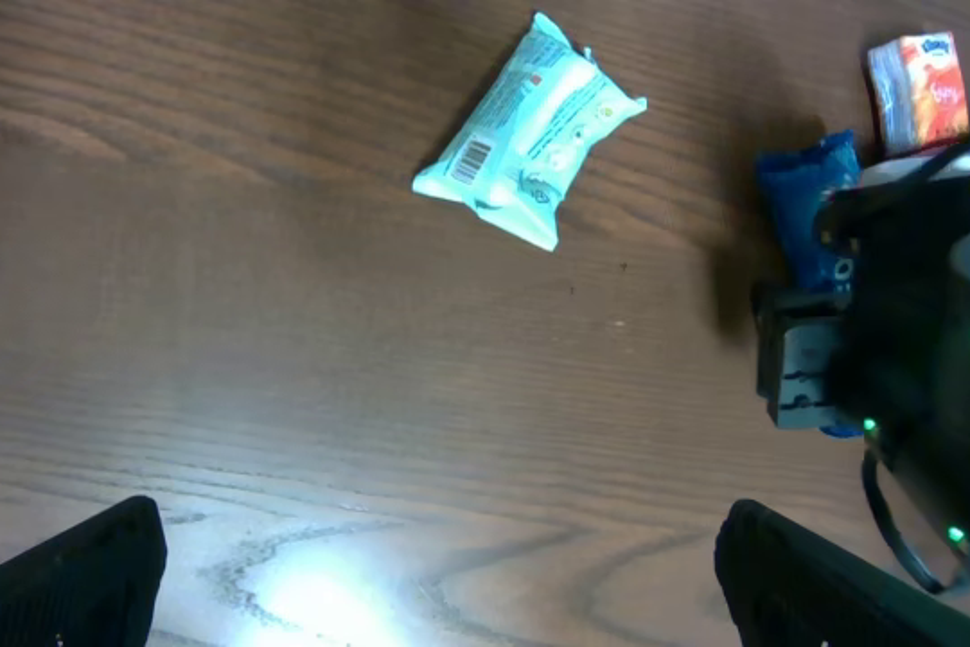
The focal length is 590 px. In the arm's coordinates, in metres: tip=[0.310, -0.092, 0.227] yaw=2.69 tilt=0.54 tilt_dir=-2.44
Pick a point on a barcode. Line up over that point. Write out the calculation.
Barcode: at (471, 162)
Spot straight below the gripper: (336, 398)
Error right in the picture ~ 0.066 m
Error up in the picture ~ 0.127 m
Picture right, in the arm's axes = (cos(yaw), sin(yaw)) = (cos(2.69), sin(2.69)) = (-0.900, 0.436)
Picture up, in the arm's axes = (-sin(yaw), cos(yaw)) = (-0.436, -0.900)
Move = error right * picture right + error up * picture up = 0.066 * (-0.900, 0.436) + 0.127 * (-0.436, -0.900) = (-0.115, -0.086) m
Goal = tip + move = (0.310, -0.092) + (-0.115, -0.086) = (0.195, -0.178) m
Distance to move = sqrt((-0.115)**2 + (-0.086)**2) = 0.144 m
Lined up to begin with (within 0.02 m)? 0.144 >= 0.02, so no
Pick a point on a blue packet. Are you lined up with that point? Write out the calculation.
Blue packet: at (814, 171)
Spot straight below the gripper: (336, 398)
Error right in the picture ~ 0.282 m
Error up in the picture ~ 0.138 m
Picture right, in the arm's axes = (cos(yaw), sin(yaw)) = (cos(2.69), sin(2.69)) = (-0.900, 0.436)
Picture up, in the arm's axes = (-sin(yaw), cos(yaw)) = (-0.436, -0.900)
Move = error right * picture right + error up * picture up = 0.282 * (-0.900, 0.436) + 0.138 * (-0.436, -0.900) = (-0.314, -0.001) m
Goal = tip + move = (0.310, -0.092) + (-0.314, -0.001) = (-0.004, -0.093) m
Distance to move = sqrt((-0.314)**2 + (-0.001)**2) = 0.314 m
Lined up (within 0.02 m)? 0.314 >= 0.02, so no
